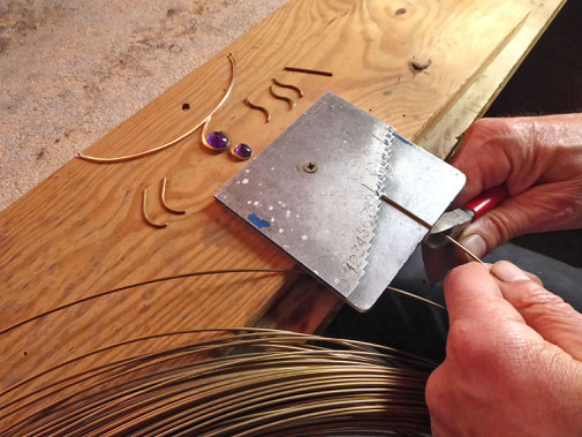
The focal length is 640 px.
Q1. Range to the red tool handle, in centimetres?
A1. 30.4

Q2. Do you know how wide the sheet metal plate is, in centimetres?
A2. 9.1

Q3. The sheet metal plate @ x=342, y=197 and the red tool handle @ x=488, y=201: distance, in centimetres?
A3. 7.5

